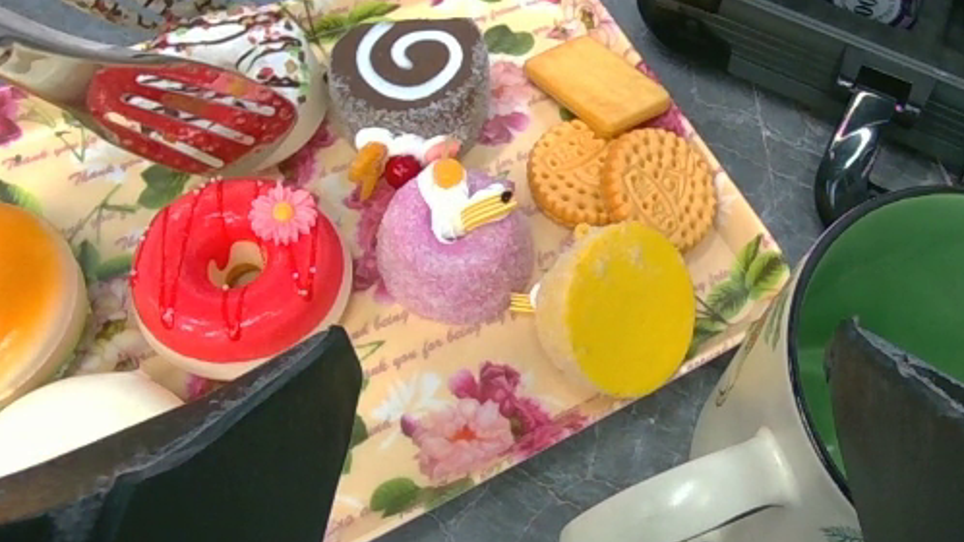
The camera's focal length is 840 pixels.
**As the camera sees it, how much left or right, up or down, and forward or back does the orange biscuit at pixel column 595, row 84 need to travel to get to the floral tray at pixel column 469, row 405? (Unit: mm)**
42 mm to the left, 118 mm down, 49 mm back

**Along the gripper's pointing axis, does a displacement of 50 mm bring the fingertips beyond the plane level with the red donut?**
no

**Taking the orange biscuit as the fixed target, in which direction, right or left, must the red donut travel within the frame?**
right

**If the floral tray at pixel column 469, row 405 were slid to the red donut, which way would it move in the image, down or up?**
up

